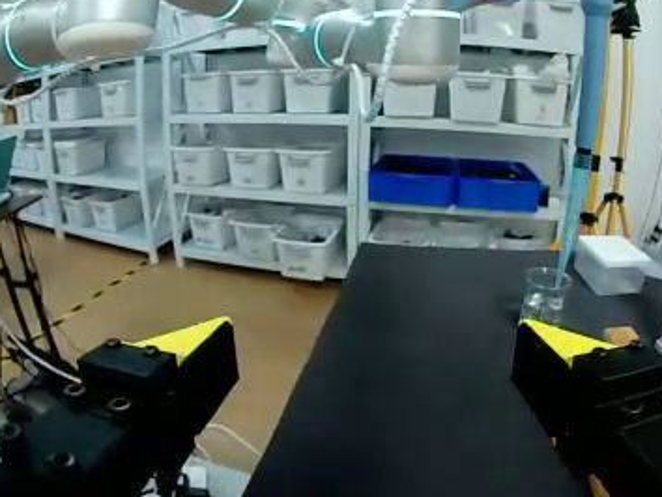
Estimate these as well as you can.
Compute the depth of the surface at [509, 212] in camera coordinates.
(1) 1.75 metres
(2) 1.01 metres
(1)
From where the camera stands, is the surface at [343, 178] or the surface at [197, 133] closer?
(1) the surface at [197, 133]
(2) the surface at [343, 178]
(2)
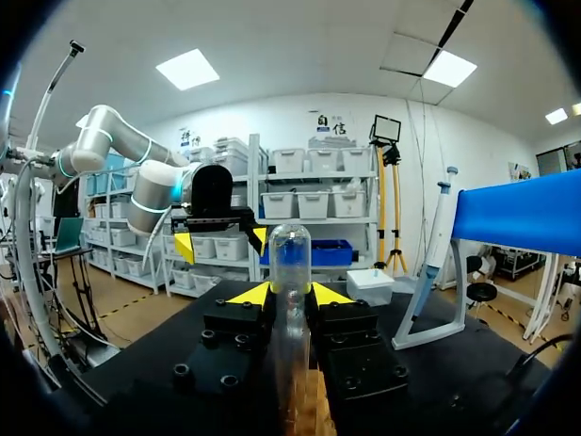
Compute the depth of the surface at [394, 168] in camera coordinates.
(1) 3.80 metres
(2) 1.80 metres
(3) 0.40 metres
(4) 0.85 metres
(2)
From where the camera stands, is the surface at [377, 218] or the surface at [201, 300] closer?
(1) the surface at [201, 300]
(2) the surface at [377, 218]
(1)
